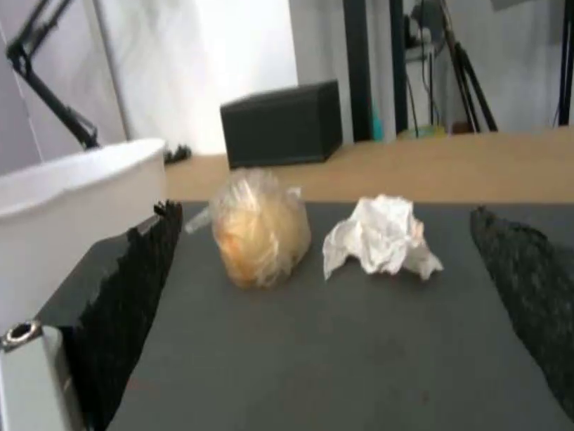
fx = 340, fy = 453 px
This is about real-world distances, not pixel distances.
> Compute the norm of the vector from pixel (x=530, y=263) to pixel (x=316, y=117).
50.3 cm
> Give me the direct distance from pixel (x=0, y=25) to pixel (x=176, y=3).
61.4 cm
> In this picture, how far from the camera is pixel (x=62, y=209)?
27.1 cm
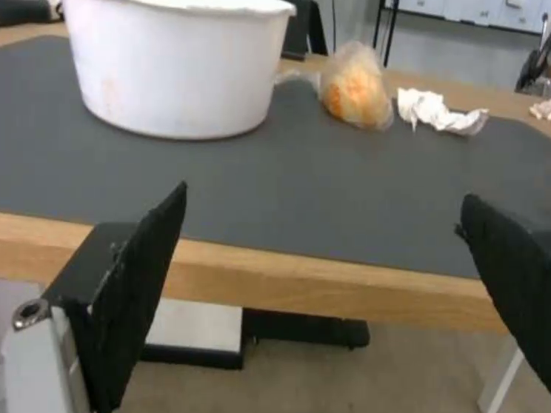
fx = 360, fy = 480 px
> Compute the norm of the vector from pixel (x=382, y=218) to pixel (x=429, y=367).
120.9 cm
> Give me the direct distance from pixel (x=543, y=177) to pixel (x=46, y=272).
47.7 cm
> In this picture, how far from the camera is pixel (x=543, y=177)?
39.3 cm
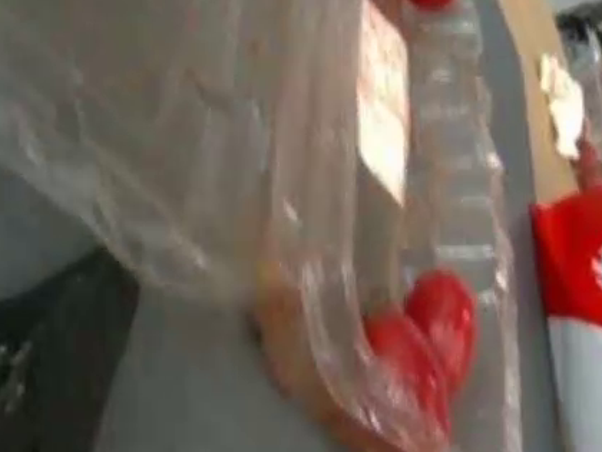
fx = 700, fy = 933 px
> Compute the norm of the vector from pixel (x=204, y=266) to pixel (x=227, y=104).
3.0 cm
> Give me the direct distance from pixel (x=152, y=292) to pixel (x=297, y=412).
4.7 cm
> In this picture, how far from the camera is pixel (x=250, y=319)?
15.4 cm
